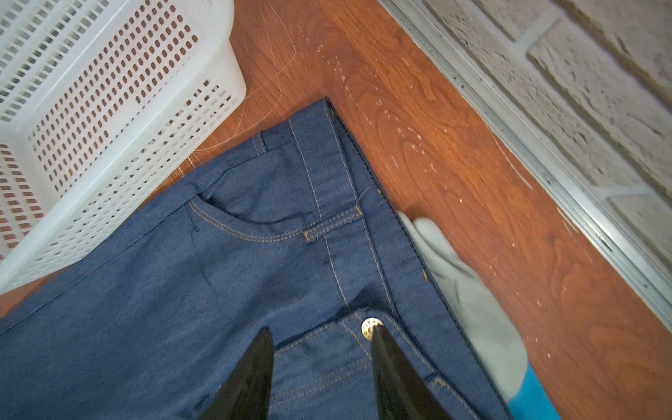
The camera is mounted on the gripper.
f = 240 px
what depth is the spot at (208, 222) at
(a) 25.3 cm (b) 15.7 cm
a
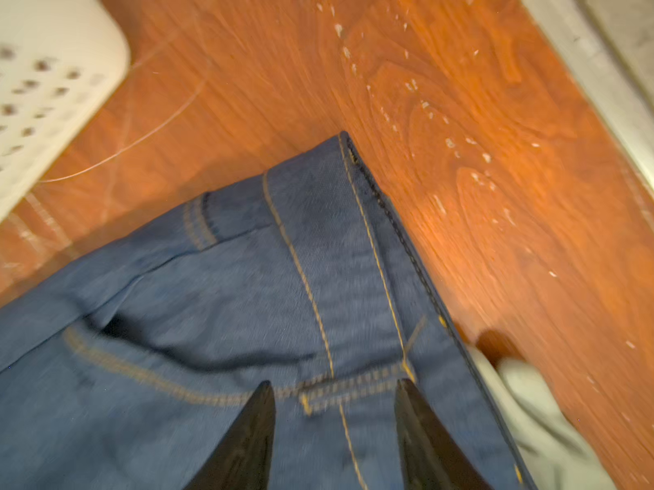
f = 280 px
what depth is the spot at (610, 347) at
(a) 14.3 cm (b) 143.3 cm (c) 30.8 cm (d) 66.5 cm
a
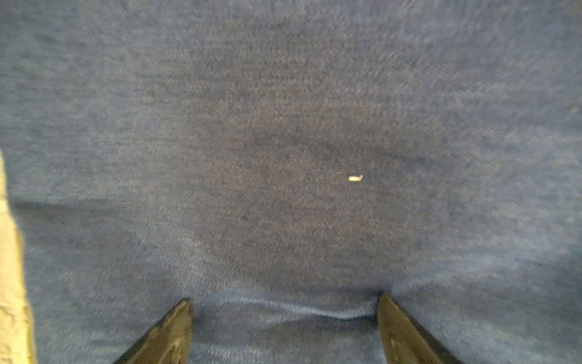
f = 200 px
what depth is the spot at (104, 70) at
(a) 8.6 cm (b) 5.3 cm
a
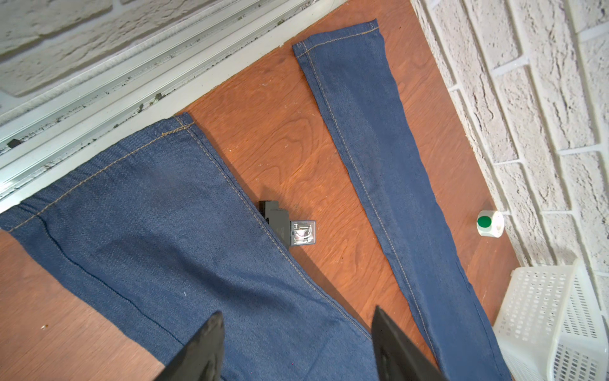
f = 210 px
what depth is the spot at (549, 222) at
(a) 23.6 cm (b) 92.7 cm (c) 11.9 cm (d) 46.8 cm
d
